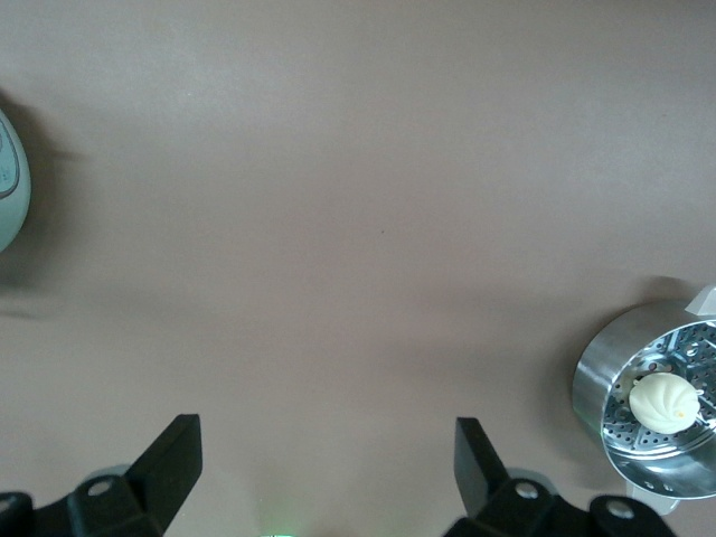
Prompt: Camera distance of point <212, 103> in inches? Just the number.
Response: 19.9

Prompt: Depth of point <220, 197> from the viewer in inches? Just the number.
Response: 20.8

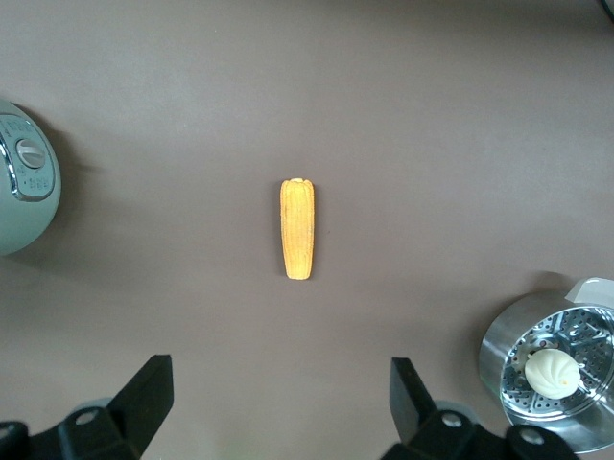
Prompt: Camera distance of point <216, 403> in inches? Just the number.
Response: 25.5

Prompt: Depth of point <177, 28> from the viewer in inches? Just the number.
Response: 21.7

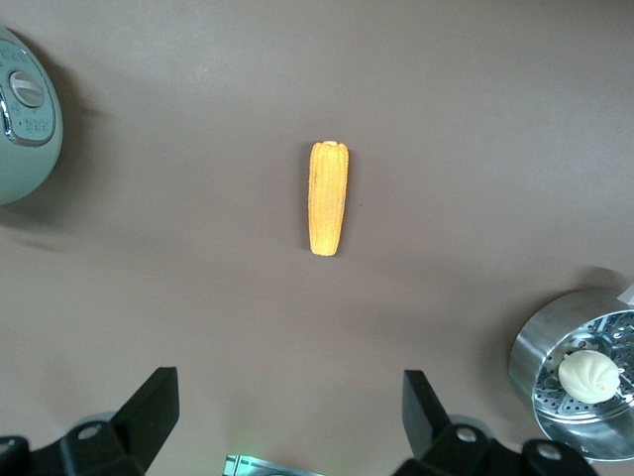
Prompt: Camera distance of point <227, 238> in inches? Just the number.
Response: 22.4

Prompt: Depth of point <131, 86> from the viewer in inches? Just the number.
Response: 20.4

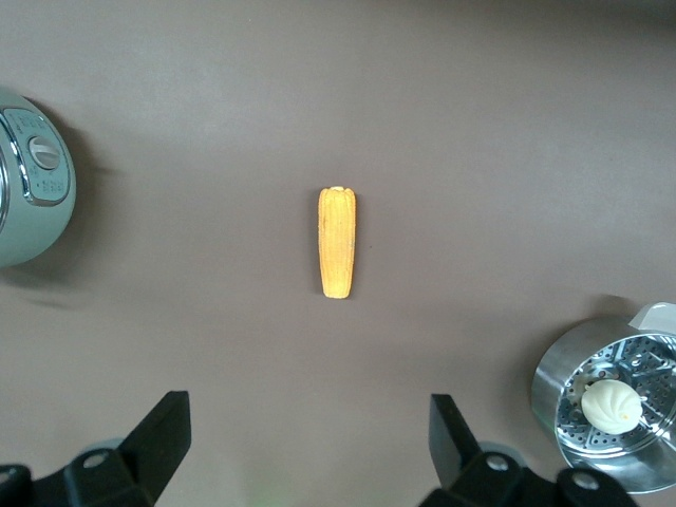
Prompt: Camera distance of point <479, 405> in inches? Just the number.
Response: 25.2

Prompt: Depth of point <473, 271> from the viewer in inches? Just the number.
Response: 23.7

